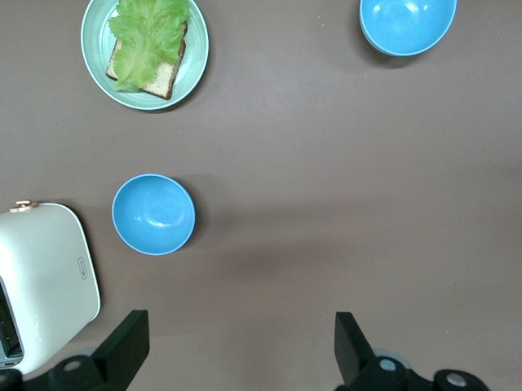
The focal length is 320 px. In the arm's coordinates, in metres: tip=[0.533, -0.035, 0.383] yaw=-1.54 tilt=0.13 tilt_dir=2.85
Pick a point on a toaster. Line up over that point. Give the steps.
Toaster: at (50, 293)
Spot straight below the gripper: (266, 188)
Error right in the picture ≈ -0.317 m
Error up in the picture ≈ -0.129 m
Picture right, in the arm's axes = (cos(yaw), sin(yaw)) = (cos(-1.54), sin(-1.54)) = (0.031, -1.000)
Picture up, in the arm's axes = (-sin(yaw), cos(yaw)) = (1.000, 0.031)
Move = error right × picture right + error up × picture up = -0.317 × (0.031, -1.000) + (-0.129) × (1.000, 0.031) = (-0.139, 0.313) m
Goal = tip + move = (0.533, -0.035) + (-0.139, 0.313) = (0.394, 0.278) m
Length of the move = √((-0.139)² + 0.313²) = 0.342 m
Lined up already (within 0.02 m)? 0.342 ≥ 0.02, so no
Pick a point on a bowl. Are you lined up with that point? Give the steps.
Bowl: at (152, 208)
Spot straight below the gripper: (266, 188)
Error right in the picture ≈ -0.196 m
Error up in the picture ≈ -0.029 m
Picture right, in the arm's axes = (cos(yaw), sin(yaw)) = (cos(-1.54), sin(-1.54)) = (0.031, -1.000)
Picture up, in the arm's axes = (-sin(yaw), cos(yaw)) = (1.000, 0.031)
Move = error right × picture right + error up × picture up = -0.196 × (0.031, -1.000) + (-0.029) × (1.000, 0.031) = (-0.035, 0.195) m
Goal = tip + move = (0.533, -0.035) + (-0.035, 0.195) = (0.498, 0.160) m
Length of the move = √((-0.035)² + 0.195²) = 0.198 m
Lined up (within 0.02 m)? 0.198 ≥ 0.02, so no
